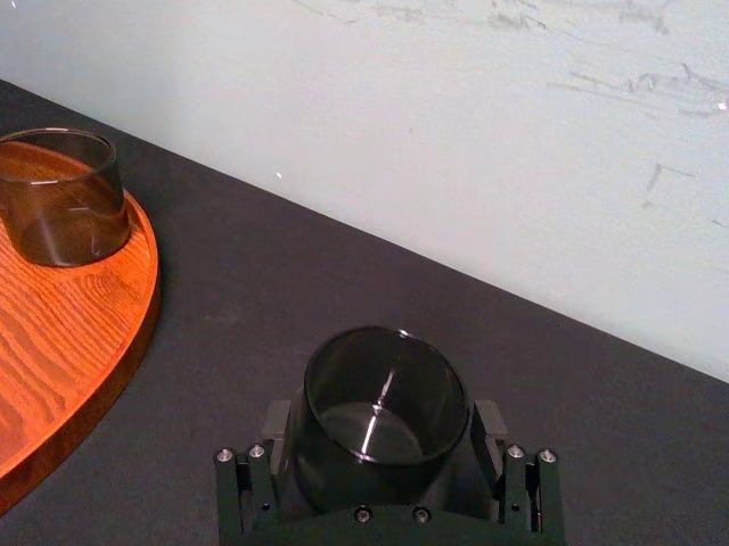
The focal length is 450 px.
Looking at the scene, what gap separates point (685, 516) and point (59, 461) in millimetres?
295

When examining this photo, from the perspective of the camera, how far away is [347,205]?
37.3 cm

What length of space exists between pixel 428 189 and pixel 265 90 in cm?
14.9

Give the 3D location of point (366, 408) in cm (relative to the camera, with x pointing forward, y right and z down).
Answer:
(23.4, 0.0, 6.7)

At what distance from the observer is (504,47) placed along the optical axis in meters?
0.266

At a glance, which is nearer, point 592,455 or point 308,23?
point 592,455

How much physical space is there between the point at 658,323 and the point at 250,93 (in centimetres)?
35.1

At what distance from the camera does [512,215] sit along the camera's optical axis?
12.53 inches

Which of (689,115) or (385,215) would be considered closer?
(689,115)

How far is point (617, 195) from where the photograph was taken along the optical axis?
282 mm

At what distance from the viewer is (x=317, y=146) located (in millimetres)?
355

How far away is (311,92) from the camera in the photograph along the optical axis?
0.334 meters

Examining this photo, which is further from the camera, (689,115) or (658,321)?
(658,321)

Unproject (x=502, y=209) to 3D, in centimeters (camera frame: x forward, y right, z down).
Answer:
(31.9, 9.7, -5.0)

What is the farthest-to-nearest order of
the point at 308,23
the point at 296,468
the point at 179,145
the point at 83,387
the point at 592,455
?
1. the point at 179,145
2. the point at 308,23
3. the point at 592,455
4. the point at 83,387
5. the point at 296,468

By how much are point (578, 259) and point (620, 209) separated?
44 mm

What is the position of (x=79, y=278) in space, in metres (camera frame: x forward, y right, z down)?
(0.267, -0.173, -0.001)

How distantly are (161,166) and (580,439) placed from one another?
38.8 cm

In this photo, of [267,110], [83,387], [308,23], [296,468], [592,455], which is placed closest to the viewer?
[296,468]

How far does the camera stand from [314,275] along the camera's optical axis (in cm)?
31.6

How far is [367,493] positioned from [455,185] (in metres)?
0.223

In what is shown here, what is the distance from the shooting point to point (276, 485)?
0.480 ft

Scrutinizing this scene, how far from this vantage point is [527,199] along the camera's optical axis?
0.308 meters
